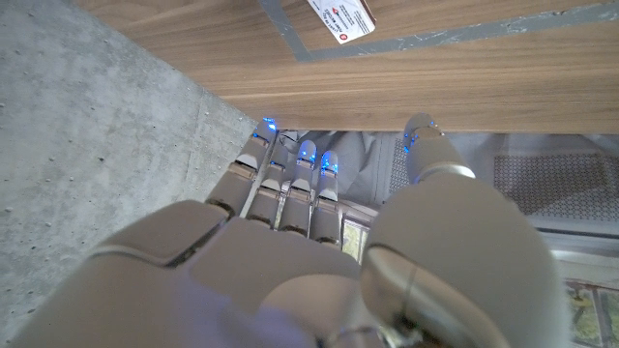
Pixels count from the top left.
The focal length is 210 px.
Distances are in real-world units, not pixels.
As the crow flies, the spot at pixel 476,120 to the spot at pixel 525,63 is fifteen centimetres.
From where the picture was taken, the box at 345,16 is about nineteen centimetres away.
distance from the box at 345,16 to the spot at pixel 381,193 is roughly thirty-four centimetres
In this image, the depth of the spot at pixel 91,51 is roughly twenty-six centimetres.
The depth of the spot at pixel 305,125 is fifty-two centimetres.
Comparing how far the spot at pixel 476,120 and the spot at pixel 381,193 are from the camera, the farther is the spot at pixel 381,193.
